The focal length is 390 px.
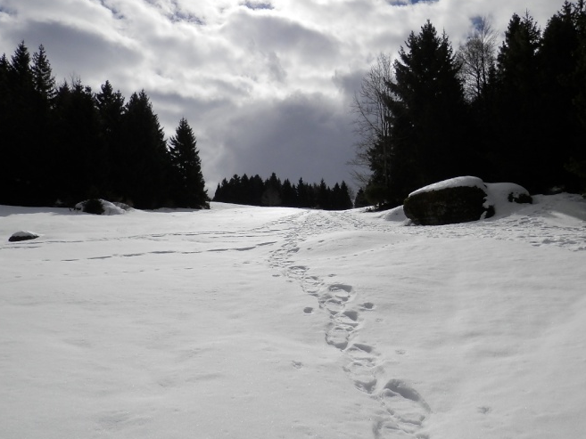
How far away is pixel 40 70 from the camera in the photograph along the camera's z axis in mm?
37881

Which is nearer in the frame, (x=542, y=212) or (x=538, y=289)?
(x=538, y=289)

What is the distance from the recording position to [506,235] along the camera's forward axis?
839 cm

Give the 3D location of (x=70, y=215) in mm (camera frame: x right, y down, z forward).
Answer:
(-8832, -154, 15964)

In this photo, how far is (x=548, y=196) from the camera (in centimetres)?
1275

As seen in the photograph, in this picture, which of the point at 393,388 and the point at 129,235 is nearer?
the point at 393,388

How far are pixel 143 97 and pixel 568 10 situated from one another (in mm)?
28408

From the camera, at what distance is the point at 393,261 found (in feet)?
22.2

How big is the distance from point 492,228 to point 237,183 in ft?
209

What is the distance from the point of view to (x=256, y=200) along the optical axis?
7029 cm

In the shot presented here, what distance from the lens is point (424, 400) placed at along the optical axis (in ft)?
9.49

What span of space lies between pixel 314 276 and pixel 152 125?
2847 cm

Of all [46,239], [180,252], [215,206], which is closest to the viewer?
[180,252]

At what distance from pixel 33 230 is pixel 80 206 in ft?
21.8

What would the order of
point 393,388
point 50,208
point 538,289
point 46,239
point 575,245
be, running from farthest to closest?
point 50,208 → point 46,239 → point 575,245 → point 538,289 → point 393,388

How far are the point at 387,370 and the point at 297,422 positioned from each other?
1151mm

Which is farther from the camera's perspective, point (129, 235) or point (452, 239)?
point (129, 235)

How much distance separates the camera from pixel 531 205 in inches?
483

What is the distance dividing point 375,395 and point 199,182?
31966mm

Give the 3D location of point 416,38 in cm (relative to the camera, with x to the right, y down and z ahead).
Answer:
(684, -1006, 2122)

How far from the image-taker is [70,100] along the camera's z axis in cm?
2576

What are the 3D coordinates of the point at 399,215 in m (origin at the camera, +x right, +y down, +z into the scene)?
(4.42, -0.15, 16.06)

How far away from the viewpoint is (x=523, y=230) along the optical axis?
9039mm
